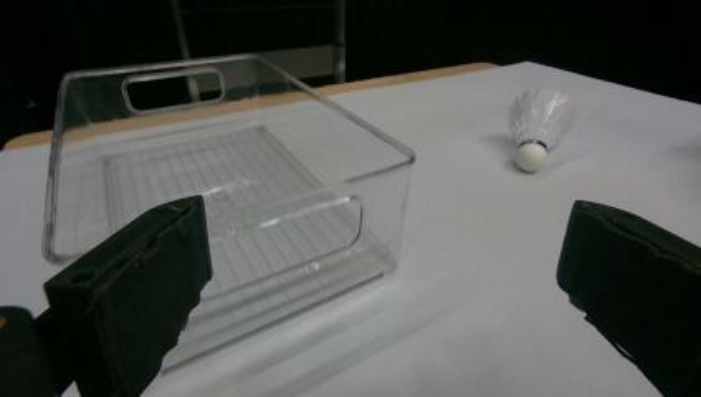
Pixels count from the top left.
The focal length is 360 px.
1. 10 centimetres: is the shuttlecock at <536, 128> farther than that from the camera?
yep
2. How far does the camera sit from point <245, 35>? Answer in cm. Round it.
119 centimetres
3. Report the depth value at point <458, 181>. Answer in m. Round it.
0.31 metres
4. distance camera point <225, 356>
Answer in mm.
173 millimetres
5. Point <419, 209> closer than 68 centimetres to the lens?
yep
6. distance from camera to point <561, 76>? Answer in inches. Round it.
23 inches
